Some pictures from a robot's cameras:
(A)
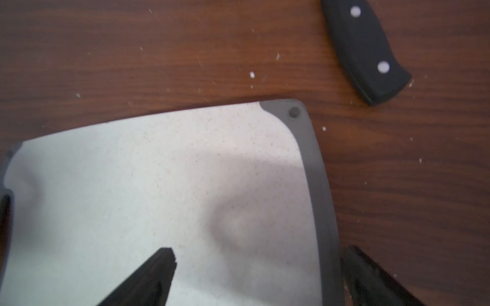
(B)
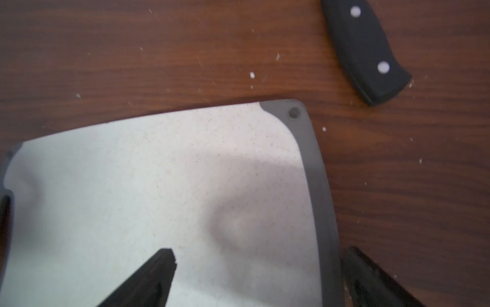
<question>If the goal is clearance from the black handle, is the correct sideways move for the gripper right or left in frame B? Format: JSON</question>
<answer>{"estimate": "left"}</answer>
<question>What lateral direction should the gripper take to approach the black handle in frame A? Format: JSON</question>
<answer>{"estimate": "right"}</answer>
